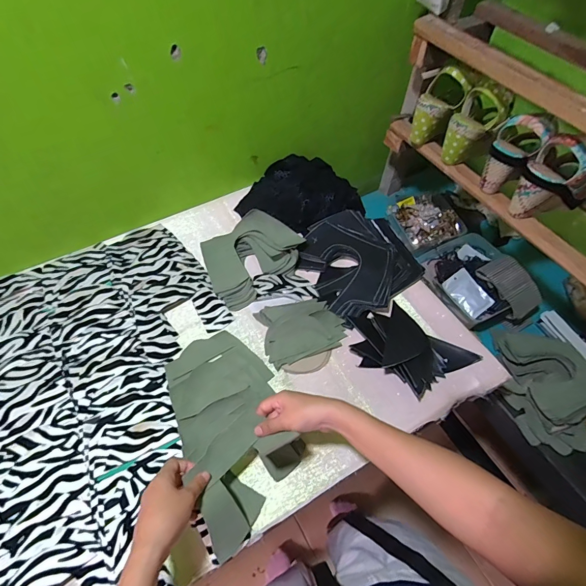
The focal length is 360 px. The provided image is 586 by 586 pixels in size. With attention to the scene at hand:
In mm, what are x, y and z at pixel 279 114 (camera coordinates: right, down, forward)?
(-28, -366, 743)

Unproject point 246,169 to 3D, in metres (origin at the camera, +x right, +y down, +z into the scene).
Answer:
(-0.104, -0.276, 0.809)

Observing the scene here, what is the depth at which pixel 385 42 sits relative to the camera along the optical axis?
2.468 ft

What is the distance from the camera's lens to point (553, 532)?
11.22 inches

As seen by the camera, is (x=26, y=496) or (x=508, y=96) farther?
(x=508, y=96)

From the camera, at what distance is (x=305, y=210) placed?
76.2 centimetres

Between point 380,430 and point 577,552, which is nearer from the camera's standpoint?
point 577,552

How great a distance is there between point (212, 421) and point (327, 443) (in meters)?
0.177

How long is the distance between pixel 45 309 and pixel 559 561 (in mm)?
757

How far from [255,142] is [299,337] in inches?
16.86

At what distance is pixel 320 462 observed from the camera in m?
0.538

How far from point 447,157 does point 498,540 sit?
648mm

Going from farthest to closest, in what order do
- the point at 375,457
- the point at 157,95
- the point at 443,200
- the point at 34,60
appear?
the point at 443,200 → the point at 157,95 → the point at 34,60 → the point at 375,457

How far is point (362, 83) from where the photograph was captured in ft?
2.638

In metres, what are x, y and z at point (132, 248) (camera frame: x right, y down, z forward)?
(-0.322, -0.088, 0.726)

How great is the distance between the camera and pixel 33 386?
567mm

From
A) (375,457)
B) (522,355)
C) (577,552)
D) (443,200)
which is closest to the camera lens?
(577,552)

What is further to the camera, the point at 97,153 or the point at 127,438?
the point at 97,153

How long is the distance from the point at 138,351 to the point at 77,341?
0.105m

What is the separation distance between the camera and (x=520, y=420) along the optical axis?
0.692m

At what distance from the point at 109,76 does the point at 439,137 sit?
617 millimetres

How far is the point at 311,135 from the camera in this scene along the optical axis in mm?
823

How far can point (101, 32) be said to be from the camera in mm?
497
